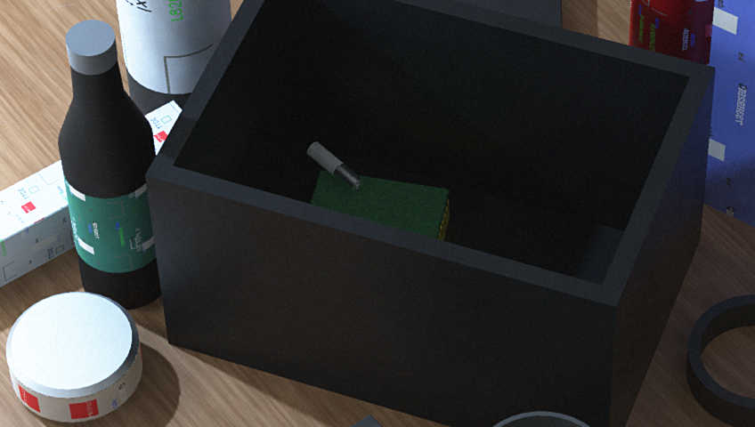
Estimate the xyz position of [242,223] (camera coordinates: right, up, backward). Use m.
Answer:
(-0.082, -0.006, -1.785)

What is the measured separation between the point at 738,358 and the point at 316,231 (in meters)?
0.311

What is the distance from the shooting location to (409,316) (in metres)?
1.793

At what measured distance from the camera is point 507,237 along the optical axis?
1.961m

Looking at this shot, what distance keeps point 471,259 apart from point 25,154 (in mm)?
420

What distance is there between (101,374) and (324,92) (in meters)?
0.255

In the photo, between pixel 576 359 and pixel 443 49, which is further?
pixel 443 49

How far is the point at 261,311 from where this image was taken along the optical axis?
1.849 metres

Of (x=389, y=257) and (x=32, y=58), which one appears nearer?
(x=389, y=257)

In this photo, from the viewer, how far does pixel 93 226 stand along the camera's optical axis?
6.135ft

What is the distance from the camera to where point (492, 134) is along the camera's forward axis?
1.936 meters

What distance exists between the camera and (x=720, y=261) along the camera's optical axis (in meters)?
1.946

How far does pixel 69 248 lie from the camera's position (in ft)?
6.452

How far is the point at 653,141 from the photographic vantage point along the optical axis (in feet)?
6.175

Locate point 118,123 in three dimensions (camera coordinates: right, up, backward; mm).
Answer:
(-160, 56, -1814)

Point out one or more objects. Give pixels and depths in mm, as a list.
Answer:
- battery [335, 166]: 1951 mm

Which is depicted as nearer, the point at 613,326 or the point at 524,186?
the point at 613,326

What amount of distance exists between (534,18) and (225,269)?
35.6 centimetres
